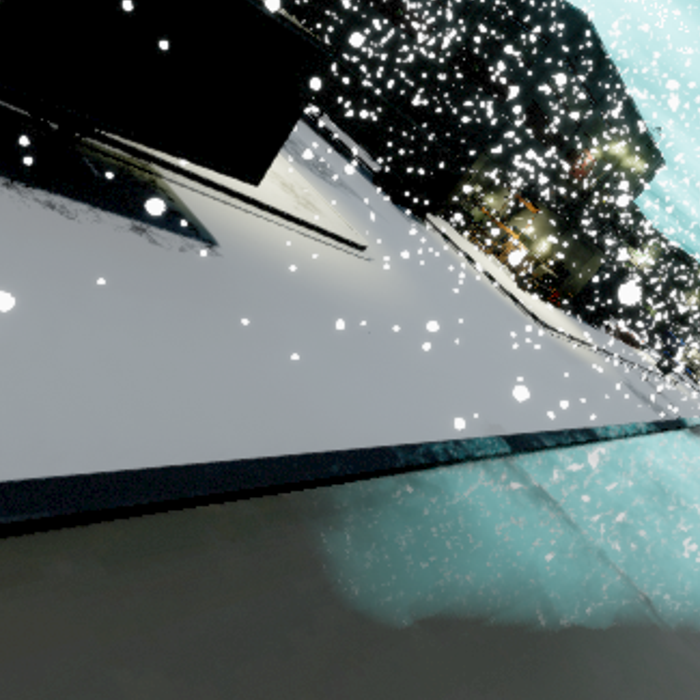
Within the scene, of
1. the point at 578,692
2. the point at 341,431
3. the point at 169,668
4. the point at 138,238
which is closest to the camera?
the point at 169,668

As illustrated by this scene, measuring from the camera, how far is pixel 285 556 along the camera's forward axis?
0.99 metres

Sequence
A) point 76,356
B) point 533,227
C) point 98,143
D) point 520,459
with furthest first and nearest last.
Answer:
point 533,227, point 98,143, point 76,356, point 520,459

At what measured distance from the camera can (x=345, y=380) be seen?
12312mm

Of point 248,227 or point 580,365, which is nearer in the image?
point 248,227

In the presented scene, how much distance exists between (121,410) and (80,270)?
2.89 m

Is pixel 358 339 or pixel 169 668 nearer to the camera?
pixel 169 668

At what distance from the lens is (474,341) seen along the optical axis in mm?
21654

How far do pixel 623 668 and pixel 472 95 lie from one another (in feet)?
153

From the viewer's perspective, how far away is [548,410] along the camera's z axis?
20188mm

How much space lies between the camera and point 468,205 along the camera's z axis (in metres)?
46.4

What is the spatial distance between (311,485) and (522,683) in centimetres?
45

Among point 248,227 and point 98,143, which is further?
point 248,227

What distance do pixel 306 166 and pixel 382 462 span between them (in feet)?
93.2

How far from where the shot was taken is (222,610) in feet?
2.81

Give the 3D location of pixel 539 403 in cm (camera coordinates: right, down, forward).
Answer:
(580, 163, 2017)

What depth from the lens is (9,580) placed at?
0.75 meters

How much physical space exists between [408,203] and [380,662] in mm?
38929

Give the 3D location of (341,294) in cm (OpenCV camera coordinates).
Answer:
(-8, -133, 1661)

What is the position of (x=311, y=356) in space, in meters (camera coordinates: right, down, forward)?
(-0.58, 0.11, 12.25)

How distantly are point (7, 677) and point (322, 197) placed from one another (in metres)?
23.5

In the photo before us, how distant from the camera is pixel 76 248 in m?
10.3

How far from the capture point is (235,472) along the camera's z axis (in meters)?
1.05
